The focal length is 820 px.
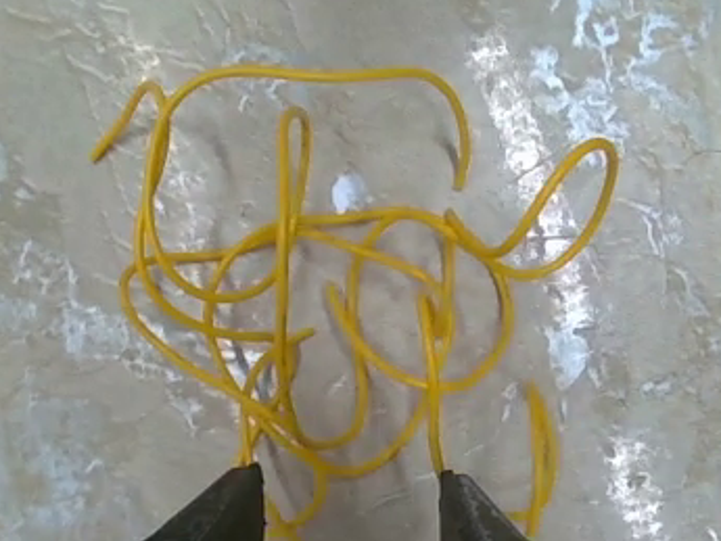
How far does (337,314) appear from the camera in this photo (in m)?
0.182

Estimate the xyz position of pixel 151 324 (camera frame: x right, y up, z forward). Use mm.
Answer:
(-47, -12, 184)

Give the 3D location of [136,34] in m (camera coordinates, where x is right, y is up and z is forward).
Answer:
(-0.049, 0.052, 0.189)

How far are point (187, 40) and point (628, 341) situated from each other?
4.68 inches

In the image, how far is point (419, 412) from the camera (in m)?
0.180

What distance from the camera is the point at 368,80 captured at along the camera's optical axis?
18.6cm

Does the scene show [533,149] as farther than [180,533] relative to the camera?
Yes

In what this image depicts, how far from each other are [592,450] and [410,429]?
0.041 meters

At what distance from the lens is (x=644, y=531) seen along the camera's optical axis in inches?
6.91

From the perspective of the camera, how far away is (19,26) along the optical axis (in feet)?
0.624

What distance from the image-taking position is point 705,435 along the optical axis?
0.580ft

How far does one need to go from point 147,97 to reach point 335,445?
0.088 meters

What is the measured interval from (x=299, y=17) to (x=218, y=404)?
88 mm

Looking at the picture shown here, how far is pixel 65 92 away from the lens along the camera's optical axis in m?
0.189

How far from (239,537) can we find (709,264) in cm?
12.1

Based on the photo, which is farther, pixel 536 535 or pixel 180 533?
pixel 536 535

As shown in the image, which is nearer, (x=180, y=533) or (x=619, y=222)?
(x=180, y=533)

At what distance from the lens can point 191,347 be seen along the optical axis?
0.600 feet

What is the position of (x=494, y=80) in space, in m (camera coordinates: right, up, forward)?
(0.030, 0.042, 0.185)

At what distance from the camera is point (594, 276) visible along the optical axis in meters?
0.181

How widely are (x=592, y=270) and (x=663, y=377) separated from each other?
0.029 m
